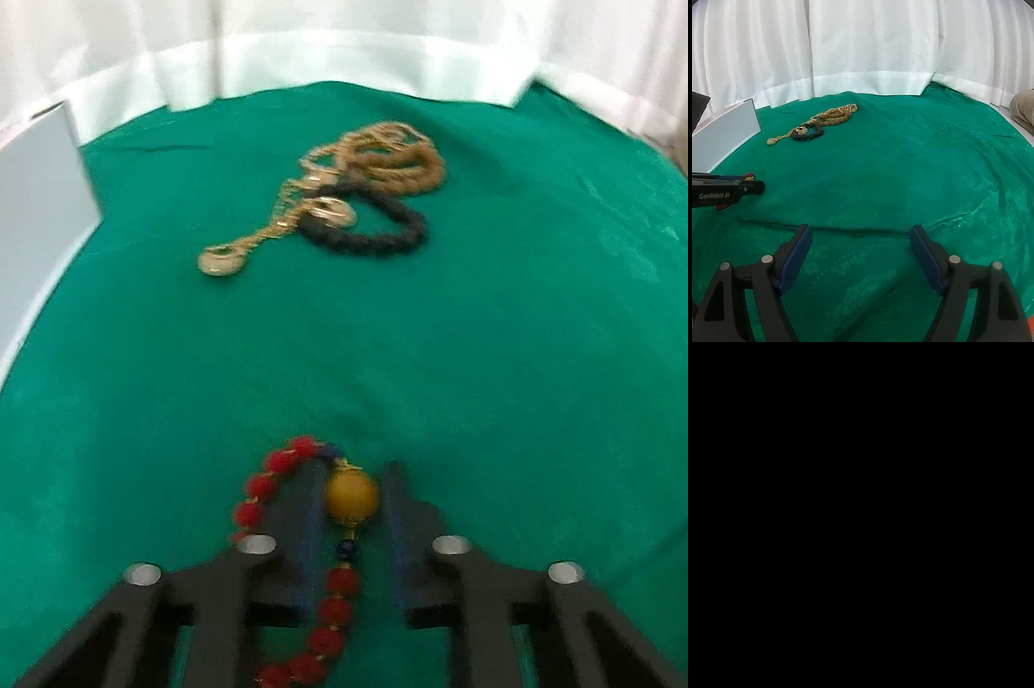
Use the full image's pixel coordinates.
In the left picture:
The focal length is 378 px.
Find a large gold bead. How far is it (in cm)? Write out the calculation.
Location: (351, 493)
Opposite edges: (336, 524), (363, 471)
Size in the image = √((363 − 336)² + (524 − 471)²) = 59 px
Real size ≈ 1.8 cm
Depth = focal length × real size ÷ size in the image = 378 × 1.8 ÷ 59 = 11.5 cm
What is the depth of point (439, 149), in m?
0.248
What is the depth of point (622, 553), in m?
0.098
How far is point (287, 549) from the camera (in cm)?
7.8
